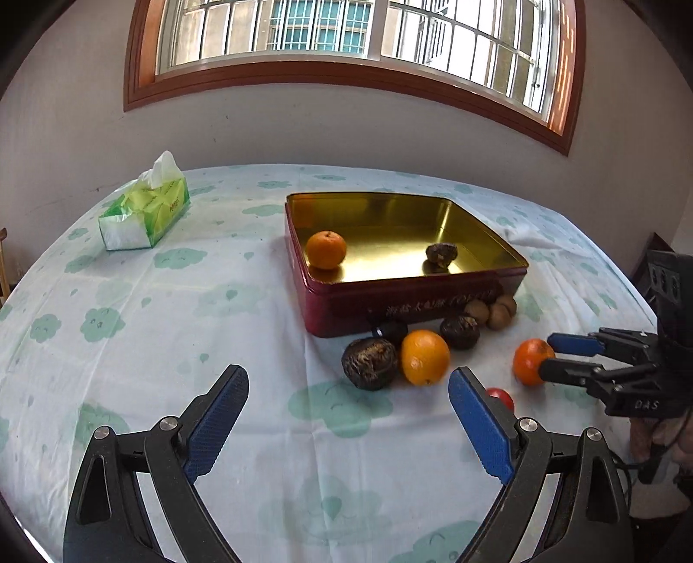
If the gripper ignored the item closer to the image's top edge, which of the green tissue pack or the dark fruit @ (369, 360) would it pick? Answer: The dark fruit.
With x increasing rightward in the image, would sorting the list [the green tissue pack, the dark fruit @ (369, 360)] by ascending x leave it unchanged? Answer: Yes.
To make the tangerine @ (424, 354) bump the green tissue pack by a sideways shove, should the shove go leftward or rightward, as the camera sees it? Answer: Leftward.
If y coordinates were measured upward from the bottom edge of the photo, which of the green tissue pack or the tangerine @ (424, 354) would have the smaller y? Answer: The tangerine.
